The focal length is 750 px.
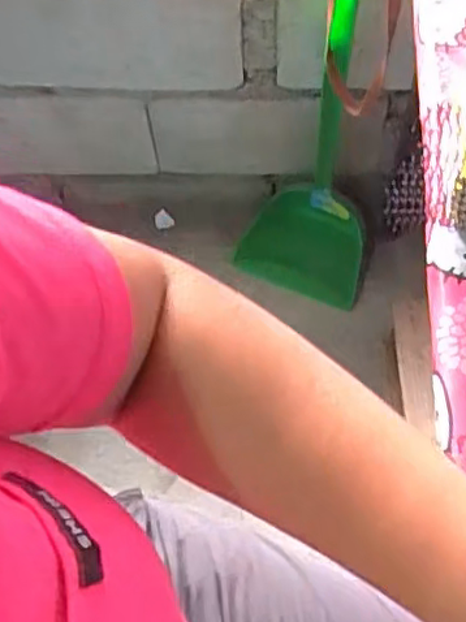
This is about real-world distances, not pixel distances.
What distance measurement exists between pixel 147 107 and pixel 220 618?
0.909m

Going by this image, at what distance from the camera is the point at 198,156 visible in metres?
1.318

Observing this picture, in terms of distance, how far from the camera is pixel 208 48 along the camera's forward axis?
1.102 m

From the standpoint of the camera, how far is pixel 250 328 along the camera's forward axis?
0.324 meters

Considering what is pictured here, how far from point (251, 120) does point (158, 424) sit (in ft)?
3.200

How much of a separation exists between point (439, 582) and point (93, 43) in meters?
0.990

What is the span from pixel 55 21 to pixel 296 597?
86.6 cm

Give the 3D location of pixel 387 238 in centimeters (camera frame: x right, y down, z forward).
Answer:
(29.2, -13.7, 139.8)

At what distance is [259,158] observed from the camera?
51.87 inches

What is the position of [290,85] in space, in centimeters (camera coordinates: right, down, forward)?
(9.2, -35.7, 117.0)

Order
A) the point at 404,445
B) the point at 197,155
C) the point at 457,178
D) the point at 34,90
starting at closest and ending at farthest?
the point at 404,445, the point at 457,178, the point at 34,90, the point at 197,155

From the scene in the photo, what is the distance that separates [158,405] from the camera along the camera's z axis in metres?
0.336

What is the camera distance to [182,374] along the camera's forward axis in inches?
12.84

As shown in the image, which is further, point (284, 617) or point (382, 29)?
point (382, 29)

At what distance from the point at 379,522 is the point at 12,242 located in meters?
0.177

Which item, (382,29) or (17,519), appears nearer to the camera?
(17,519)

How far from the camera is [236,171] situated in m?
1.344

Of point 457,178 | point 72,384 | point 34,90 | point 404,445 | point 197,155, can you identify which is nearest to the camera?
point 72,384

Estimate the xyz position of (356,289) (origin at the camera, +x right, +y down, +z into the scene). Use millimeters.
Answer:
(220, -39, 1330)

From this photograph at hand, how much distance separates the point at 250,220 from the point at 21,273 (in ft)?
3.751

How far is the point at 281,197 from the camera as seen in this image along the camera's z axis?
53.12 inches

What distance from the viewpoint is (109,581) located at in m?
0.255

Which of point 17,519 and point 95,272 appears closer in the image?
point 17,519
